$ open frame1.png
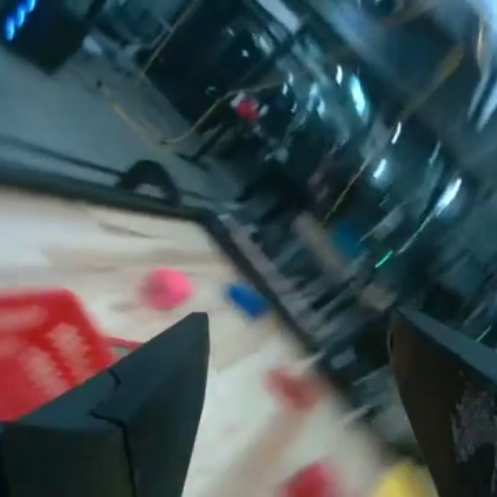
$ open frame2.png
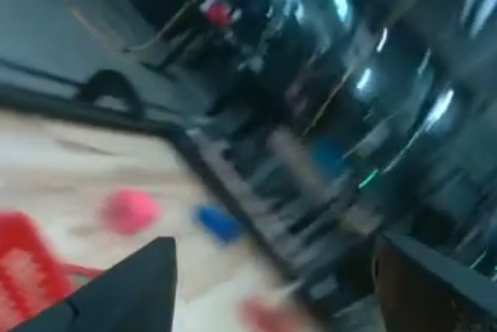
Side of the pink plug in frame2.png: left.
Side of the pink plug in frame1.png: left.
